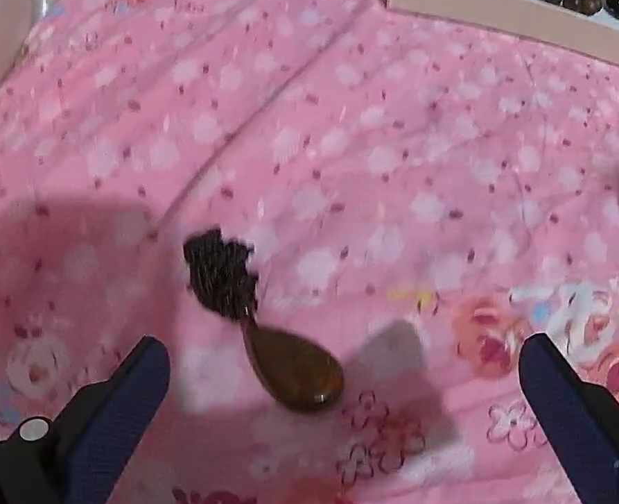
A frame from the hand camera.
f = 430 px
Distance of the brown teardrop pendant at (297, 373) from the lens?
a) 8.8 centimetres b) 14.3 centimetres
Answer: b) 14.3 centimetres
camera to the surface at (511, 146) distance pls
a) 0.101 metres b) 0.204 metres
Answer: b) 0.204 metres
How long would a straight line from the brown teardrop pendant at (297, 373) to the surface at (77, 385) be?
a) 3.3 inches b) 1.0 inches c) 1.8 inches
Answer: a) 3.3 inches
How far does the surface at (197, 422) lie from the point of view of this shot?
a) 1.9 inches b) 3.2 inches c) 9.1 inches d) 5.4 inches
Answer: d) 5.4 inches
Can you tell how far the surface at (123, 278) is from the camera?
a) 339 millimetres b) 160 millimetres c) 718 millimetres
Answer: b) 160 millimetres
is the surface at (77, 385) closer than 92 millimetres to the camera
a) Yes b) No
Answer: b) No
